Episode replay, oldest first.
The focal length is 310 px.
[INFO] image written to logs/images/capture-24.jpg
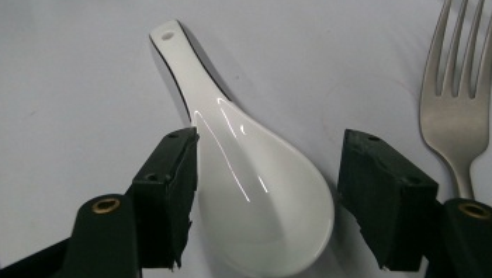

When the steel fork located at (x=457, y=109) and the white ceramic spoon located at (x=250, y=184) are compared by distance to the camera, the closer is the white ceramic spoon.
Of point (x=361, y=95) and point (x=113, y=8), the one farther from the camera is point (x=113, y=8).
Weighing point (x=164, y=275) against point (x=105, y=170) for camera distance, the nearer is point (x=164, y=275).
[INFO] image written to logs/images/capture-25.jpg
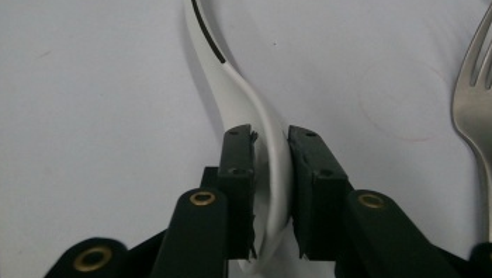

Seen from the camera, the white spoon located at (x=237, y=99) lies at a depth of 10.4 centimeters.
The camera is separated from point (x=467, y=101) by 12.4 centimeters.
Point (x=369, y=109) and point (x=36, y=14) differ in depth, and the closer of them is point (x=369, y=109).
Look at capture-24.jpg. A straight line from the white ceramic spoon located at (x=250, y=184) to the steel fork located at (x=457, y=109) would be 8.7 centimeters long.
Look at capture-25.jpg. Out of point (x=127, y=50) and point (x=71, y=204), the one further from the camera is point (x=127, y=50).
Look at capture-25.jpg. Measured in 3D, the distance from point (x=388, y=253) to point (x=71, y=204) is 11.0 centimeters.
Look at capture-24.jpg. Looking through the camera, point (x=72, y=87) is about 15.6 centimeters away.
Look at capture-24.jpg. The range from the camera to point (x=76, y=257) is 5.1 centimeters.
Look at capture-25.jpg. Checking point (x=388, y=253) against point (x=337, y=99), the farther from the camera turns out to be point (x=337, y=99).
